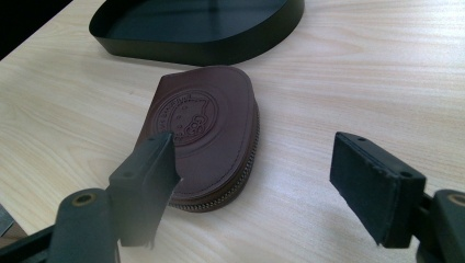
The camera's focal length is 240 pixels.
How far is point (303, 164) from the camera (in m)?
0.15
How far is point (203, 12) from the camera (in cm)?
29.6
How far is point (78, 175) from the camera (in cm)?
21.1
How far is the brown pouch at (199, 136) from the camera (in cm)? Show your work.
Actual size ≈ 10.9 cm
Endpoints: (176, 207), (224, 66)
Apparent size = √((224 − 176)² + (207 − 66)²) = 149 px
Depth = focal length × actual size ÷ apparent size = 240 × 10.9 ÷ 149 = 17.6 cm
